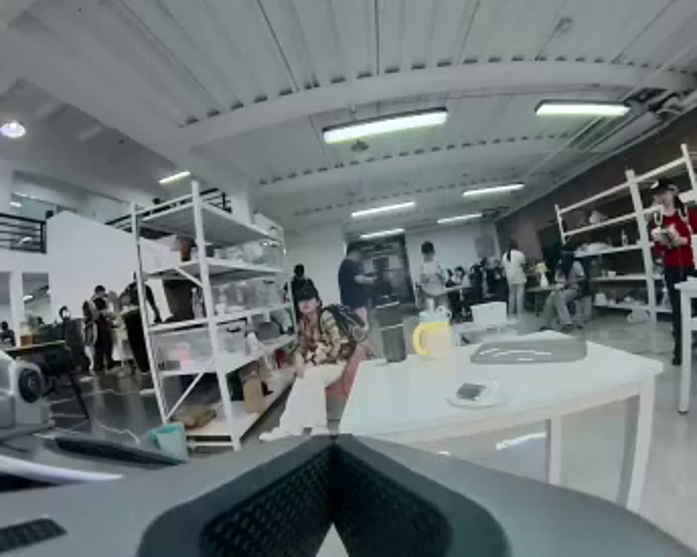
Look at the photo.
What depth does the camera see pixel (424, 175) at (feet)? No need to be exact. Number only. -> 16
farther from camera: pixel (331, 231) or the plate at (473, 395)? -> pixel (331, 231)
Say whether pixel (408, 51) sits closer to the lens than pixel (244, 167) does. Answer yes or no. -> Yes.
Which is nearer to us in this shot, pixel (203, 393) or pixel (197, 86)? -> pixel (197, 86)
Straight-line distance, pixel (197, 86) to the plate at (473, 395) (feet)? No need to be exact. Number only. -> 9
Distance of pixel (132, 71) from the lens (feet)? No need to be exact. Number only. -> 6
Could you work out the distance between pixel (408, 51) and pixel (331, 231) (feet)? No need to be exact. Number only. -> 11
